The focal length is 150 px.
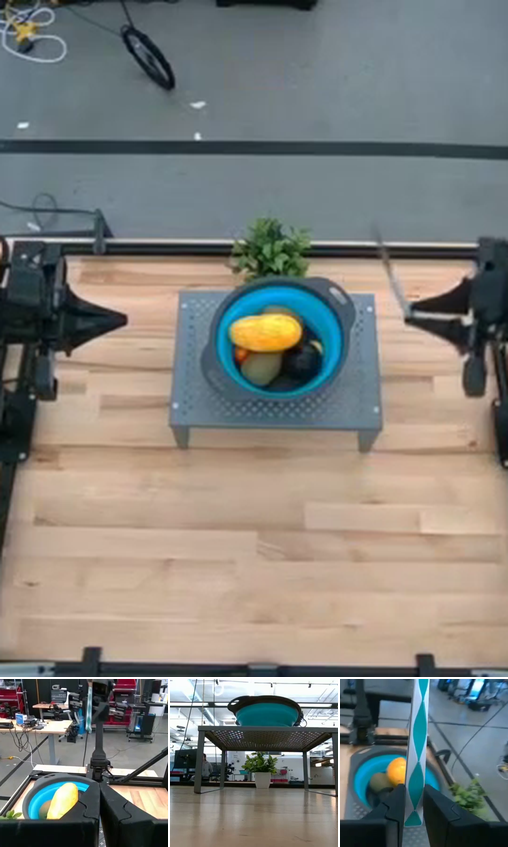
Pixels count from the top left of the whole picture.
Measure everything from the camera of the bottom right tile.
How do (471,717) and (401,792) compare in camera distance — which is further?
(471,717)

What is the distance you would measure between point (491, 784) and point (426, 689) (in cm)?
226.3

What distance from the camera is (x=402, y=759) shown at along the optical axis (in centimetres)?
30.9

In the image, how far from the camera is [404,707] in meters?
3.452

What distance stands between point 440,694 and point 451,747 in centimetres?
296.5

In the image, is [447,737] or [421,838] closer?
[421,838]

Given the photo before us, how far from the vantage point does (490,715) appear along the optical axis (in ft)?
14.366

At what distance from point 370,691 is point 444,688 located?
4.777m

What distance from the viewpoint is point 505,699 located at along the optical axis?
18.761 ft

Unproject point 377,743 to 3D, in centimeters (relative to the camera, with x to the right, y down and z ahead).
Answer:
(-23.6, -9.8, 74.3)

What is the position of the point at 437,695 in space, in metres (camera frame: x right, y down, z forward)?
(0.401, -2.041, 4.715)

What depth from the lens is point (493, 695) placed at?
5200mm

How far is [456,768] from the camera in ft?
7.359

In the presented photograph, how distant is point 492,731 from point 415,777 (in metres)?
3.835

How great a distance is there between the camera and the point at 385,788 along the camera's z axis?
0.305 metres

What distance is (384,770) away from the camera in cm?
37.4

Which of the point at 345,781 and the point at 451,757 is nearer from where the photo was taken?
the point at 345,781
